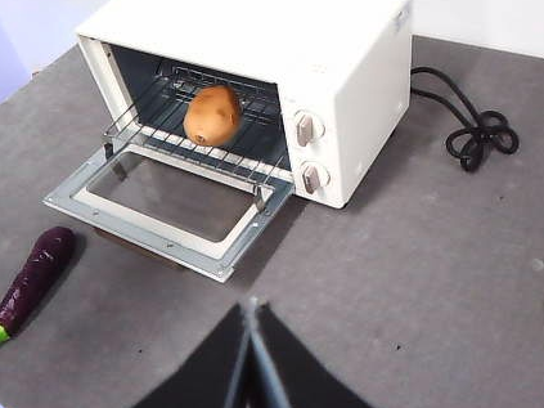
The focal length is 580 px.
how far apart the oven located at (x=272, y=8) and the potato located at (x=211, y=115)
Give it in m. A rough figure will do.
0.14 m

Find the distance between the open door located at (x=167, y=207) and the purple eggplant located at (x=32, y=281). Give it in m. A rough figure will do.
0.19 m

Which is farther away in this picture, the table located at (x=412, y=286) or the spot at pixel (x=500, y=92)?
The spot at pixel (x=500, y=92)

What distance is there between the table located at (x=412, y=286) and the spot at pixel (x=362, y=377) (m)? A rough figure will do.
0.12 m

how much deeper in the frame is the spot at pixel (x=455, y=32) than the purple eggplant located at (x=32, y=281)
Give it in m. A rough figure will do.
0.24 m

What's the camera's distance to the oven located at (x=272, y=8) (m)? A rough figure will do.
0.68 m

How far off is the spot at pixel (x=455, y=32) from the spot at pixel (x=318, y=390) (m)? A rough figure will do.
0.93 m

